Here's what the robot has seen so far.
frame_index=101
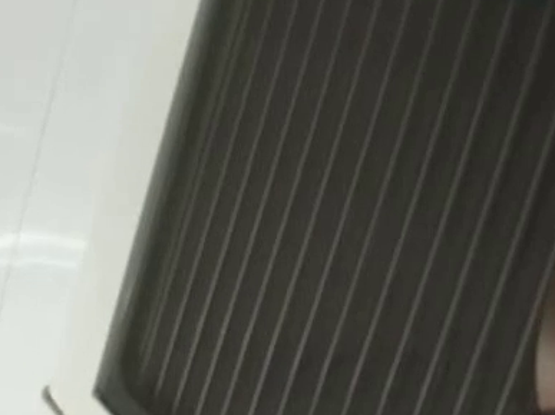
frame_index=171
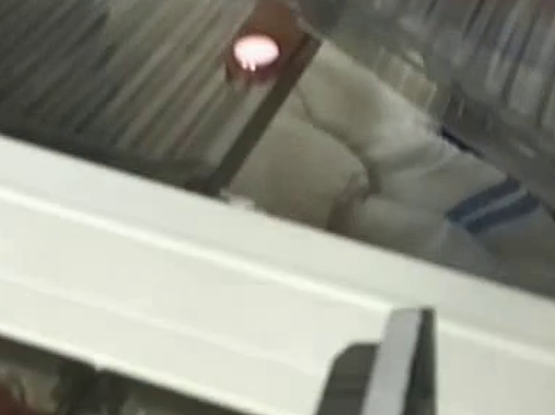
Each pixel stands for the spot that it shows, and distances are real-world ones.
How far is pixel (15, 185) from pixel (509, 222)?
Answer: 25.8 cm
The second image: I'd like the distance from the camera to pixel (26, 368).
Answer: 29.1 cm
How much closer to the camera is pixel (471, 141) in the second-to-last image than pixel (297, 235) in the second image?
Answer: 8.7 cm
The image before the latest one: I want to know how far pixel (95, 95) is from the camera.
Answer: 111.0 cm
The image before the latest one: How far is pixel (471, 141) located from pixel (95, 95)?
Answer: 92.1 cm
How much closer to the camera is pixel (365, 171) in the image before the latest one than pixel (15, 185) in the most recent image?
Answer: 7.4 cm
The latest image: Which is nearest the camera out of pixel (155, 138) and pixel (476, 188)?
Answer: Pixel (155, 138)
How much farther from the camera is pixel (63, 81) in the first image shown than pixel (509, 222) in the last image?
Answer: 67.7 cm
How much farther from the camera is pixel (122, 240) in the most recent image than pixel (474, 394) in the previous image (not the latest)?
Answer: 9.6 cm
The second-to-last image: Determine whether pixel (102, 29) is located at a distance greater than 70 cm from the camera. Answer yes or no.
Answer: Yes
